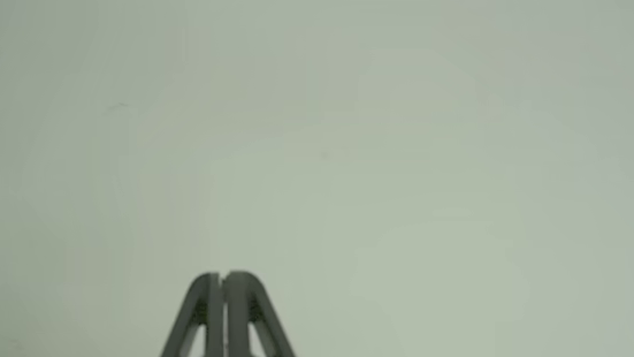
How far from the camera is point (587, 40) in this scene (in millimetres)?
656

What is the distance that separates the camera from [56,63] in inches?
22.75

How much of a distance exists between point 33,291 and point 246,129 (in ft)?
1.176

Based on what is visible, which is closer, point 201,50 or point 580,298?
point 201,50

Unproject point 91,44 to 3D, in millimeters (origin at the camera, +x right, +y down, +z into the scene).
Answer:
(-236, -143, 576)

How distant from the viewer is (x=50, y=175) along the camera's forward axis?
62.3 cm

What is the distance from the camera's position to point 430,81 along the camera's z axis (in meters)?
0.650

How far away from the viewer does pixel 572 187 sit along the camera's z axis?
2.365 feet

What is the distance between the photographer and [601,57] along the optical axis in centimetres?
66.4

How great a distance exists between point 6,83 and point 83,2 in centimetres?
12.5

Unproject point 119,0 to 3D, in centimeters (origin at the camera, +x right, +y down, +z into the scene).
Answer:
(-20.1, -18.2, 56.5)

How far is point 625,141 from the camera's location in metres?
0.706

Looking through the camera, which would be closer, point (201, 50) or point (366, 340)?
point (201, 50)

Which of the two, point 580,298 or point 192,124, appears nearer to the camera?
point 192,124

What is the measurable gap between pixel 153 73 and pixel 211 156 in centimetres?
11.3

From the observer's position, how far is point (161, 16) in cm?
57.9

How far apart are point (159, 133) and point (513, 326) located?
1.763ft

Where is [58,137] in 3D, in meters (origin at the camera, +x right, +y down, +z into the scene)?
(-0.294, -0.049, 0.608)

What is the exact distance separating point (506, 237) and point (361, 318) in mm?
207

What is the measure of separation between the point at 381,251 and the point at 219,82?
0.962 ft

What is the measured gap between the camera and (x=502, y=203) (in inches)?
28.29
